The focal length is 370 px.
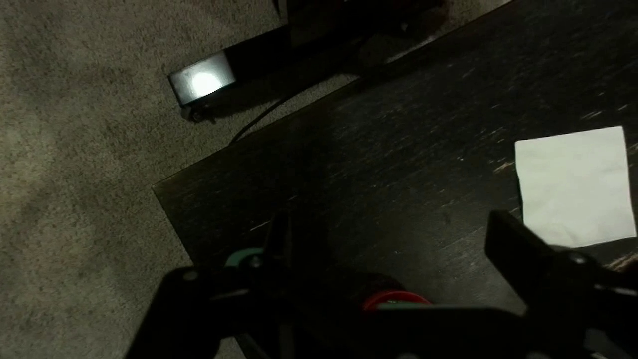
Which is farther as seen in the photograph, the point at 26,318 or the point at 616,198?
the point at 26,318

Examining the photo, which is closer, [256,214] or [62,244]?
[256,214]

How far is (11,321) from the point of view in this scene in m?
0.90

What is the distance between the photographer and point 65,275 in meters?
0.90

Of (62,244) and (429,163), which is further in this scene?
(62,244)

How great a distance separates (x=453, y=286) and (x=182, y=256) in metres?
0.67

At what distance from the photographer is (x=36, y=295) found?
2.953ft

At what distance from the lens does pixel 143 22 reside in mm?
911

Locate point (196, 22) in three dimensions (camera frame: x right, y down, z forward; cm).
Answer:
(-31.9, -40.7, 93.1)

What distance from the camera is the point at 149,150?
915 mm

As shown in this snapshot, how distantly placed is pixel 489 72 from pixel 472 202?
18.5cm

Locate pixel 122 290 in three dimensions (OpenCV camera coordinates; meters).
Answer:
(-0.495, 0.270, 0.912)

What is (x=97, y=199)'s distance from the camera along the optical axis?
2.964ft

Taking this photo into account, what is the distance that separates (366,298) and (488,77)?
357 mm

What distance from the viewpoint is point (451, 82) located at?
1.690 ft

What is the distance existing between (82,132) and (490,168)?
3.004ft

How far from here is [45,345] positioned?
2.974 feet

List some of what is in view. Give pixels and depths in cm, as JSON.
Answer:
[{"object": "white paper", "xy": [573, 189], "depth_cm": 53.0}]
